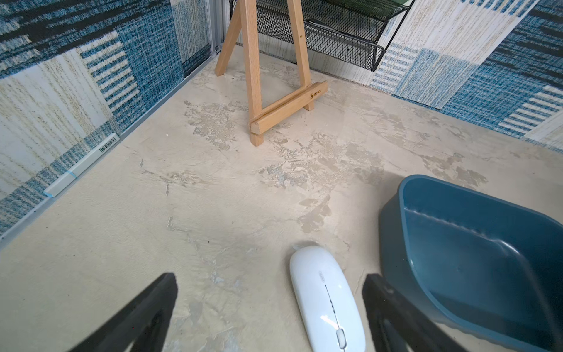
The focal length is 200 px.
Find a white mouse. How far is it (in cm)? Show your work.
Position in the image: (325, 298)
Endpoints: (300, 310), (352, 294)
Span in the image = √((352 − 300)² + (310 − 294)²) = 54 px
True span ≈ 5.6 cm
Depth = focal length × true span ÷ span in the image = 200 × 5.6 ÷ 54 = 20.7 cm
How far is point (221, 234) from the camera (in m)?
0.251
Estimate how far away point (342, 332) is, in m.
0.191
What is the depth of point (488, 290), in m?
0.256
